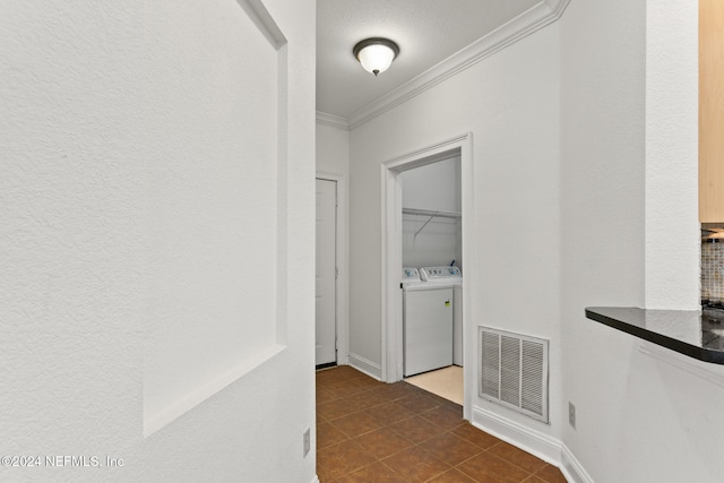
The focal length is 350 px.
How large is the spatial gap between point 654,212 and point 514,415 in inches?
63.5

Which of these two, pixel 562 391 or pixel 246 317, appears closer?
pixel 246 317

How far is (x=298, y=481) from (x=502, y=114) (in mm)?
2477

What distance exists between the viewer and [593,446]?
171 cm

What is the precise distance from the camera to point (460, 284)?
3.96m

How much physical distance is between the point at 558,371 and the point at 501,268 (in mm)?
705

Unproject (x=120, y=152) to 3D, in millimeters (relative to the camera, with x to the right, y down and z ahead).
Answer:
(-464, -172, 675)

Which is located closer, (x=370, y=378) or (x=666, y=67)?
(x=666, y=67)

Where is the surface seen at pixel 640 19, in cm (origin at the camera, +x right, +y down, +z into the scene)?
(111, -88, 139)

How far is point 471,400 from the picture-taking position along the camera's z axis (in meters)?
2.62

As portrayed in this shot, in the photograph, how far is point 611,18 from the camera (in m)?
1.60

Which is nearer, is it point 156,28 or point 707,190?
point 156,28

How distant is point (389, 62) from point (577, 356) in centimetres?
230

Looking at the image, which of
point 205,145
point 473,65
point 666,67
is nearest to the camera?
point 205,145

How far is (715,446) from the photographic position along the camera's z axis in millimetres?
1009

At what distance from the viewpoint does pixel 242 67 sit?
1.31m

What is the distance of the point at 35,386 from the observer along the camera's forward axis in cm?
53

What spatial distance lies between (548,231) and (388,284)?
1624mm

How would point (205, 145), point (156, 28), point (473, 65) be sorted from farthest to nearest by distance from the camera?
point (473, 65), point (205, 145), point (156, 28)

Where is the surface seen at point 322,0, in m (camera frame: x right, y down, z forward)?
(-0.24, -1.47, 2.15)

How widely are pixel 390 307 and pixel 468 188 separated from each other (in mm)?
1414

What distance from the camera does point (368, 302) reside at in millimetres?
3719

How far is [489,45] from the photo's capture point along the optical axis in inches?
97.3
